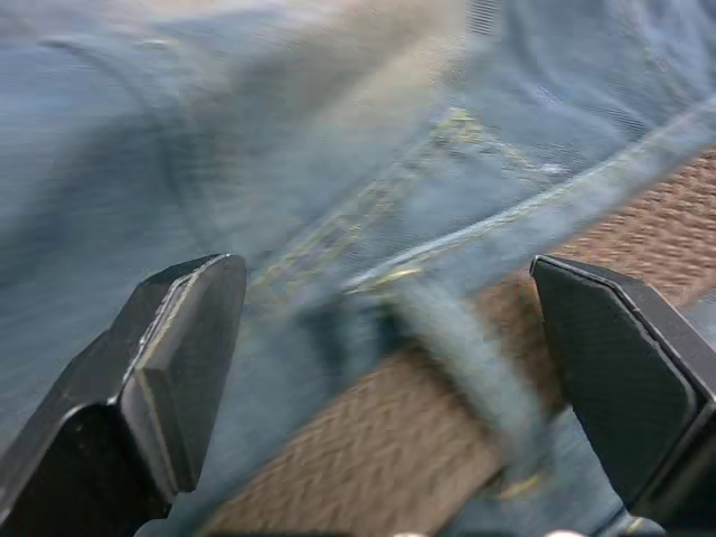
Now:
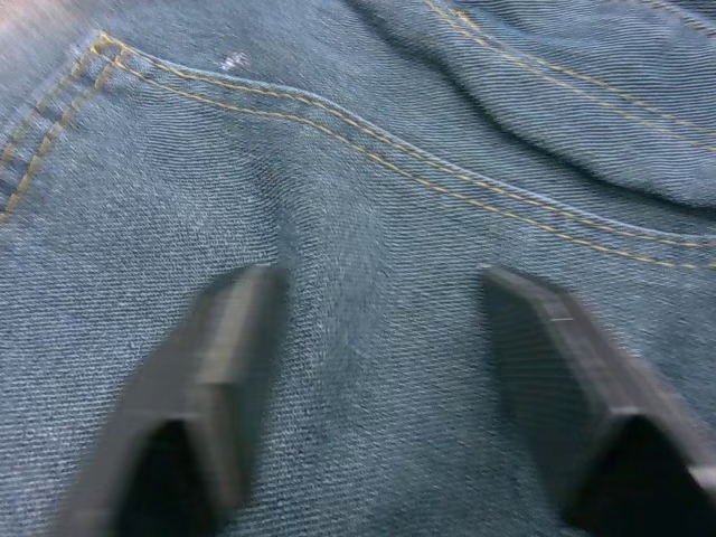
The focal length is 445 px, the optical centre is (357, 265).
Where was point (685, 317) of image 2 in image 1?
out of view
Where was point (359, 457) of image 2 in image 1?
out of view
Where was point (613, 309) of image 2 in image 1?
out of view
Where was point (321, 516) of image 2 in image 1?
out of view
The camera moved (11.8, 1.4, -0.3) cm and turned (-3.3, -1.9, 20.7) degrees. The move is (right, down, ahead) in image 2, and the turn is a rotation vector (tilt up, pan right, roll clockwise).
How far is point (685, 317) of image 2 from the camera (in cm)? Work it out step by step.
Same point in image 1: out of view, so can't triangulate
Estimated depth: about 9.8 cm
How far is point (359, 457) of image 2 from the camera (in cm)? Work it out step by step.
Same point in image 1: out of view, so can't triangulate
Estimated depth: about 8.3 cm
